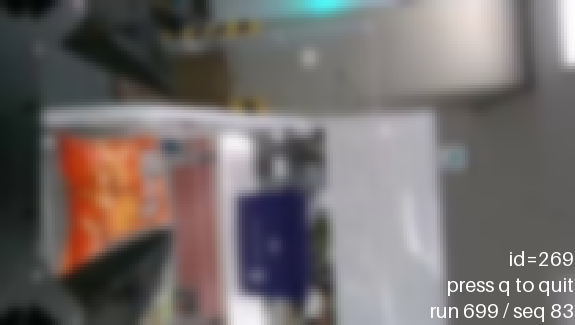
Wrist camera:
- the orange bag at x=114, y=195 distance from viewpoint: 1 foot.
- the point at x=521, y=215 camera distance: 7 feet.
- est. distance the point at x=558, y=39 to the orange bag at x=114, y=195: 8 feet.
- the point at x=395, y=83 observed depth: 7 feet.
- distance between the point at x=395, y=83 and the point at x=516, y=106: 3 feet.
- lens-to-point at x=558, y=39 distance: 6 feet.
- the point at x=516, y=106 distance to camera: 7 feet.
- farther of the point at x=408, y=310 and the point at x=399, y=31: The point at x=399, y=31.
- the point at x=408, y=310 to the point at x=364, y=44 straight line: 6 feet.
